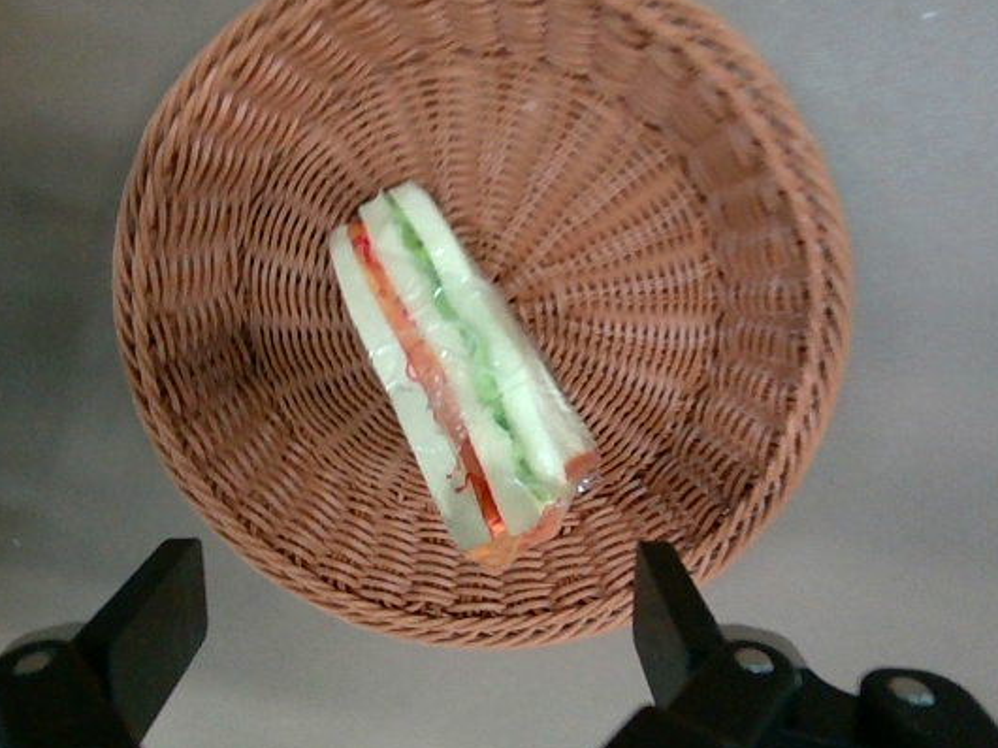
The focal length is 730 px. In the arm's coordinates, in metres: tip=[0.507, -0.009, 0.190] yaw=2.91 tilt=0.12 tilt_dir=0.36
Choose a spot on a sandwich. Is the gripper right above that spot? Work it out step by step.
Sandwich: pixel (501, 447)
Going straight down, the gripper lands at: (466, 413)
Offset right in the picture ~ 0.011 m
Offset up in the picture ~ -0.009 m
Picture right, in the arm's axes = (cos(yaw), sin(yaw)) = (cos(2.91), sin(2.91)) = (-0.973, 0.230)
Picture up, in the arm's axes = (-sin(yaw), cos(yaw)) = (-0.230, -0.973)
Move = offset right * picture right + offset up * picture up = 0.011 * (-0.973, 0.230) + (-0.009) * (-0.230, -0.973) = (-0.009, 0.011) m
New position = tip + move = (0.507, -0.009) + (-0.009, 0.011) = (0.498, 0.002) m
Distance to move = sqrt((-0.009)**2 + 0.011**2) = 0.014 m
Lined up (within 0.02 m)? 0.014 < 0.02, so yes
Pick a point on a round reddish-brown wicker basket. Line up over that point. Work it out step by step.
Round reddish-brown wicker basket: pixel (622, 166)
Going straight down, the gripper lands at: (466, 413)
Offset right in the picture ~ 0.058 m
Offset up in the picture ~ 0.078 m
Picture right, in the arm's axes = (cos(yaw), sin(yaw)) = (cos(2.91), sin(2.91)) = (-0.973, 0.230)
Picture up, in the arm's axes = (-sin(yaw), cos(yaw)) = (-0.230, -0.973)
Move = offset right * picture right + offset up * picture up = 0.058 * (-0.973, 0.230) + 0.078 * (-0.230, -0.973) = (-0.074, -0.063) m
New position = tip + move = (0.507, -0.009) + (-0.074, -0.063) = (0.433, -0.072) m
Distance to move = sqrt((-0.074)**2 + (-0.063)**2) = 0.097 m
Lined up to begin with (within 0.02 m)? 0.097 >= 0.02, so no
